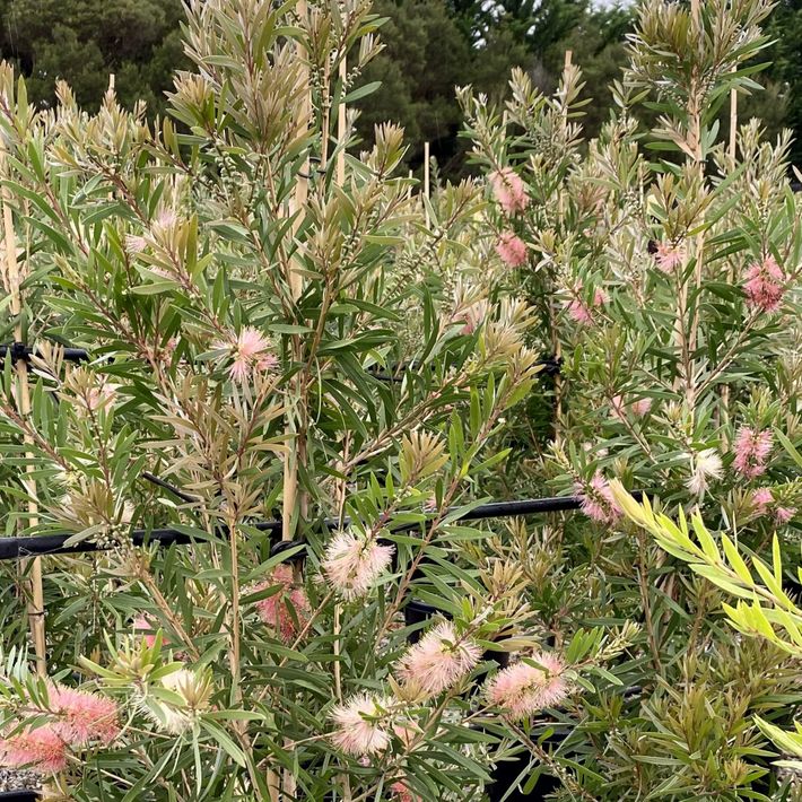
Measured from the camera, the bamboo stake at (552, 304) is 2.8m away.
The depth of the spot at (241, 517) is 1.7m.
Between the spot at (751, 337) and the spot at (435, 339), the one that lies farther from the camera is the spot at (751, 337).
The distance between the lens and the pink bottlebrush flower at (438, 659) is 1.7m.
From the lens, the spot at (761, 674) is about 2.0m away.
